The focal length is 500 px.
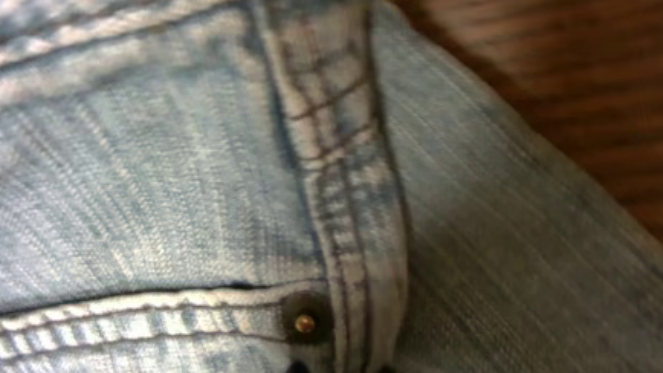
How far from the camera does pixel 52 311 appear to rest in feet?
0.32

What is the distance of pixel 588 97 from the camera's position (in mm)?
77

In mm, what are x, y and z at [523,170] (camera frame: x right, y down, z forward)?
(30, -2, 77)

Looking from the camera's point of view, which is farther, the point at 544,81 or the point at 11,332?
the point at 11,332

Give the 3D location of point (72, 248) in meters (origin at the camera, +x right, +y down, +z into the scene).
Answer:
(-0.048, 0.012, 0.092)

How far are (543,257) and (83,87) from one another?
81 mm

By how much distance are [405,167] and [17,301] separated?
8.1cm

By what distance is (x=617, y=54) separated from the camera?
0.248 ft

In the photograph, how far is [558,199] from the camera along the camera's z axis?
0.251 feet

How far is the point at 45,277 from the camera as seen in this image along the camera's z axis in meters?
0.10

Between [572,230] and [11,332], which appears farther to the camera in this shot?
[11,332]

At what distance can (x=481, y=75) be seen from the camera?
78 mm

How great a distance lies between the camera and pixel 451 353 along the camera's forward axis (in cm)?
8.6

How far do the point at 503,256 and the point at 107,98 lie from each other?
7.1 centimetres

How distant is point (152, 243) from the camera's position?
9.0cm

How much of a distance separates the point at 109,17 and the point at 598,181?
0.267ft

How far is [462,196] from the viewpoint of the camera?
79 millimetres

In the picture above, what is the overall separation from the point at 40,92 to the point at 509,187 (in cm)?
7.9

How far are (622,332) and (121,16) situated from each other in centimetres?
9.6

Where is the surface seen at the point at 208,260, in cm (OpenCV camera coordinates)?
(-2.2, 1.3, 8.9)
